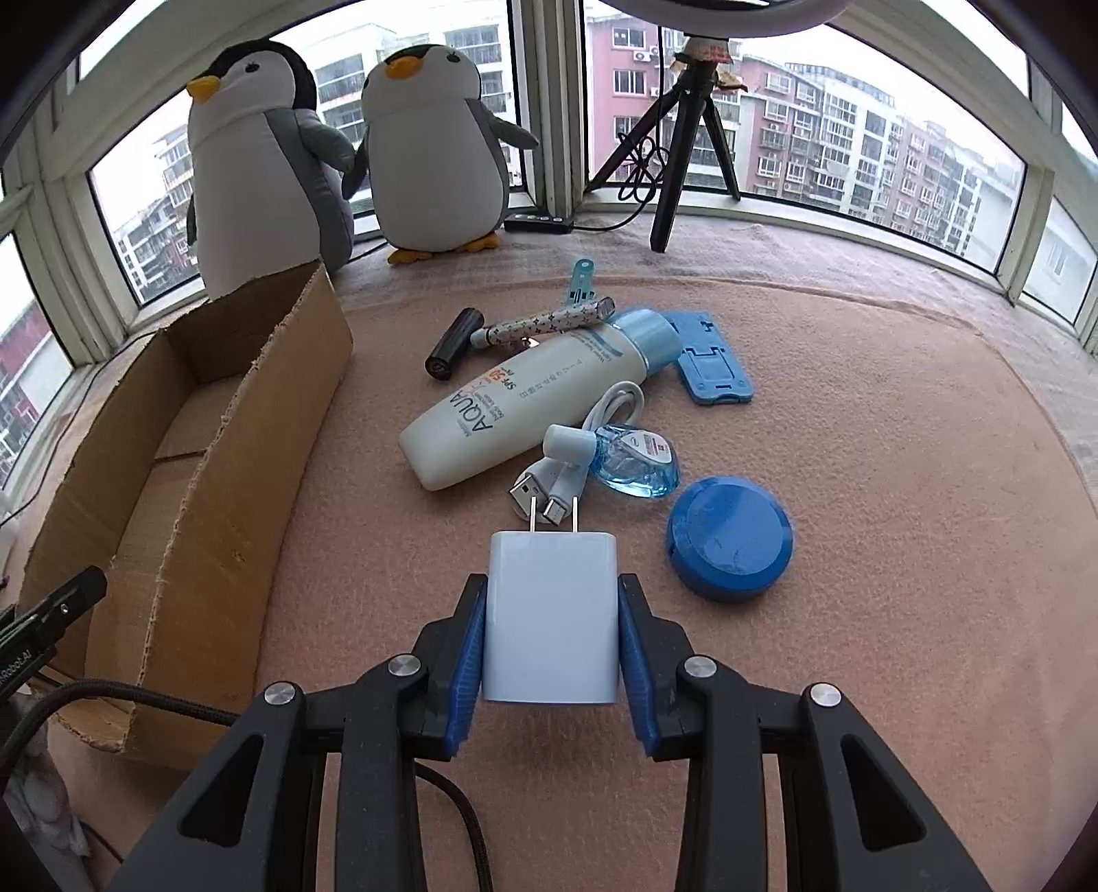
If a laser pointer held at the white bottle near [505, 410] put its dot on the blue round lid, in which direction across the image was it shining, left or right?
right
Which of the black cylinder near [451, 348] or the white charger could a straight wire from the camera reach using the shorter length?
the white charger
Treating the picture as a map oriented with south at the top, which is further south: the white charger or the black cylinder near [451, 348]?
the black cylinder
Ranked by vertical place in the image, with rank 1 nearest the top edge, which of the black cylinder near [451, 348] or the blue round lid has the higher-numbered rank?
the blue round lid
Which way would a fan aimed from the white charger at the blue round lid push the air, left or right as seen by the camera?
right
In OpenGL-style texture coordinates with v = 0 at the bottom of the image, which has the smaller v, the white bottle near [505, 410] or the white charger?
the white charger
